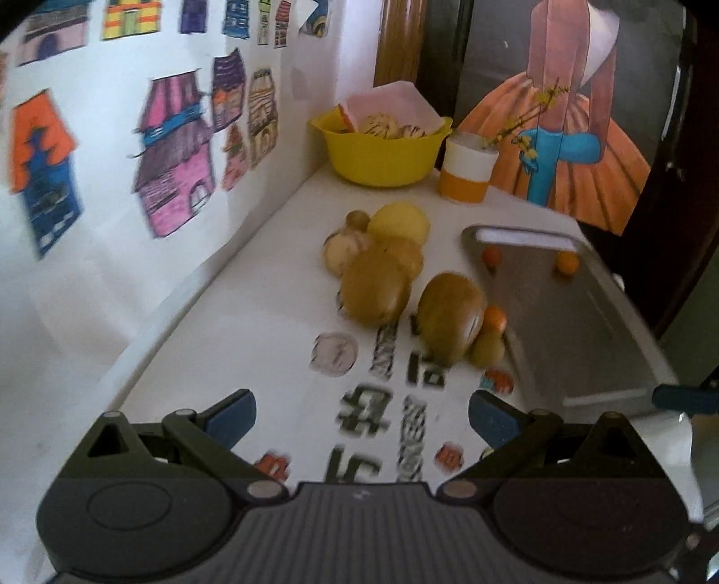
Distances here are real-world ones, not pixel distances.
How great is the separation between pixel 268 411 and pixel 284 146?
320 millimetres

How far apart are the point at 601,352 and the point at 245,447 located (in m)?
0.33

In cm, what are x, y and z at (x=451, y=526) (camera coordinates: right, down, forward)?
(1.6, 3.8, 4.9)

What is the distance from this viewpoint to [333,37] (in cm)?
40.9

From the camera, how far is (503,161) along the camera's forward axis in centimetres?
73.1

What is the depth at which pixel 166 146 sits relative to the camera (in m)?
0.17

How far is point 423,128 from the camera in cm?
44.8

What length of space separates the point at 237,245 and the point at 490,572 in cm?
34.3

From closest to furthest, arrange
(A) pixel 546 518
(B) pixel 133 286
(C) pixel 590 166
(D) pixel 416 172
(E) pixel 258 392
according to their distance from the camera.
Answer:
1. (A) pixel 546 518
2. (B) pixel 133 286
3. (E) pixel 258 392
4. (D) pixel 416 172
5. (C) pixel 590 166

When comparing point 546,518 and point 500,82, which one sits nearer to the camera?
point 546,518

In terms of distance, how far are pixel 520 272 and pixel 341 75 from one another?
46.7cm

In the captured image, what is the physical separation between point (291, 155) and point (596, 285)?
43.8cm

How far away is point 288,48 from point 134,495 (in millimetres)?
421

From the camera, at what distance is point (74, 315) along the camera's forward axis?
131mm

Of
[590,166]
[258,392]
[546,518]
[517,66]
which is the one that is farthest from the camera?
[590,166]

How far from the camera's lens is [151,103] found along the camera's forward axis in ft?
0.46

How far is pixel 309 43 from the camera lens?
0.34 m

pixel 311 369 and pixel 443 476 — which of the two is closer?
pixel 443 476

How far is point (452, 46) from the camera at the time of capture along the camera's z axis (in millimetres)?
565

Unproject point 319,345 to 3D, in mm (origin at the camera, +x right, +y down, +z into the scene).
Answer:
(-31, 25, 248)

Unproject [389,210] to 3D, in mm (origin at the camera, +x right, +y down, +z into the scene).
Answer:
(28, -103, 324)

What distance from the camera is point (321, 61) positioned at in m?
0.40

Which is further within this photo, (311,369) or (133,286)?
(311,369)
